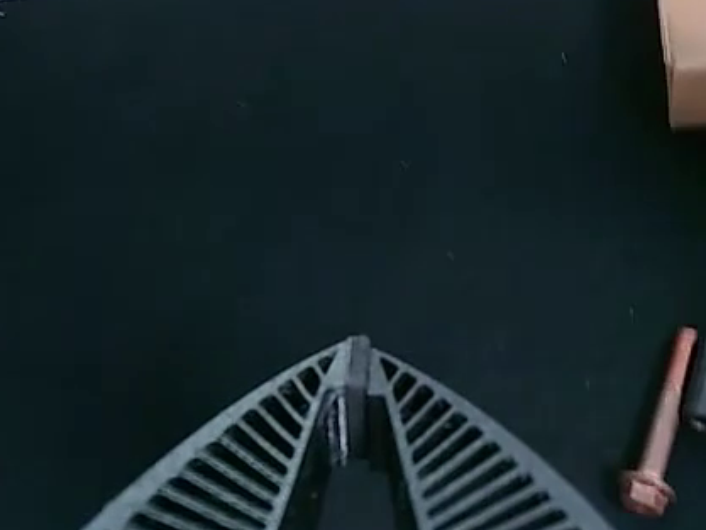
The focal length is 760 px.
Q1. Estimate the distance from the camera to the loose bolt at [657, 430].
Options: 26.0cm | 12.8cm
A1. 26.0cm

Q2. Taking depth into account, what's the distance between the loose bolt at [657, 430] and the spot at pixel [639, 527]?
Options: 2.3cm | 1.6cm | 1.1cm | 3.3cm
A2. 3.3cm

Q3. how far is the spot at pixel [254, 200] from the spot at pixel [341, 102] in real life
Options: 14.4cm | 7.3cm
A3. 7.3cm

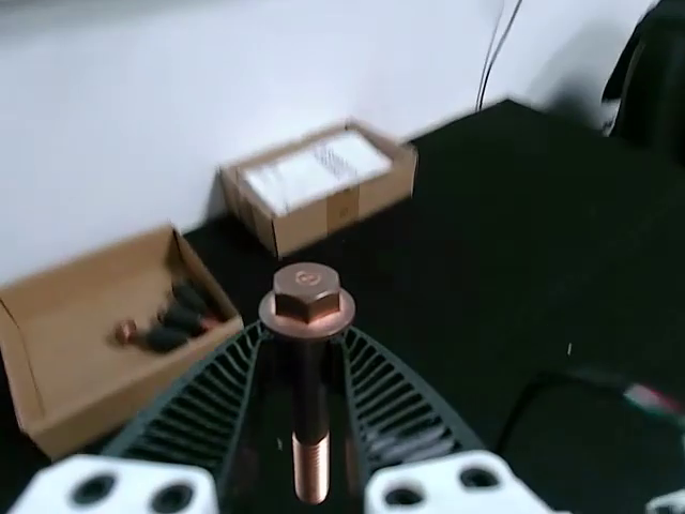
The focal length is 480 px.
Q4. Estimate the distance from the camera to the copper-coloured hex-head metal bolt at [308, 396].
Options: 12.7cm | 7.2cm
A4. 12.7cm

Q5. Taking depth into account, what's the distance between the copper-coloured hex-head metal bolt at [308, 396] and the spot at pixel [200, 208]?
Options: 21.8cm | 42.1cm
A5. 42.1cm

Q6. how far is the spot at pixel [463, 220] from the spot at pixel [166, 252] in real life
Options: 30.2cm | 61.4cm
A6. 30.2cm

